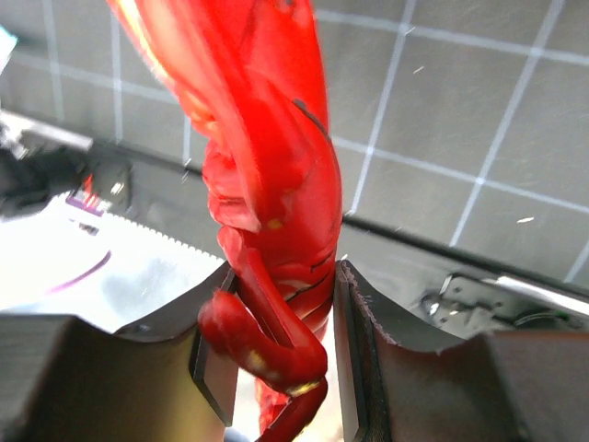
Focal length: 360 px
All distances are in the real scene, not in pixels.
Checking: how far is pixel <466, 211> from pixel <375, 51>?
The 3D distance between pixel <466, 211> and pixel <375, 51> comes to 17.1 centimeters.

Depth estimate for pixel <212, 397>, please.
Pixel <212, 397> has a depth from the camera of 8.0 centimeters.

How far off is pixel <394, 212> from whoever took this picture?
The distance from the camera to pixel <394, 212> is 37.0 centimeters.

